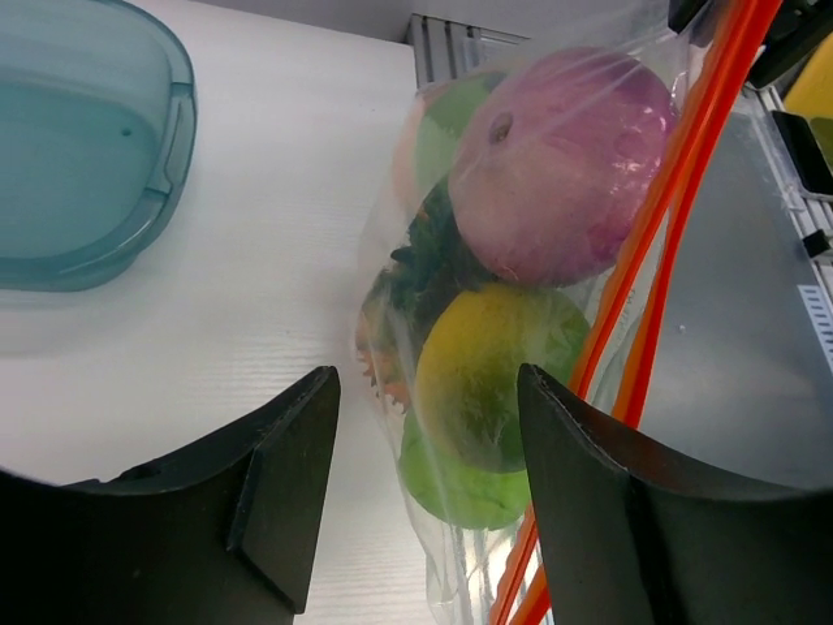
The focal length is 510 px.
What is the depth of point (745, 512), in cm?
4.4
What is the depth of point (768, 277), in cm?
60.9
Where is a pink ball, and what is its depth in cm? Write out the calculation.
Position in the image: (560, 155)
Opposite edges: (503, 278), (607, 50)
Size in the image = sqrt((607 - 503)^2 + (278 - 50)^2) = 251 px
Real size: about 7.4 cm
Distance = focal length * real size / size in the image = 510 * 7.4 / 251 = 15.0 cm
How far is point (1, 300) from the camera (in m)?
0.362
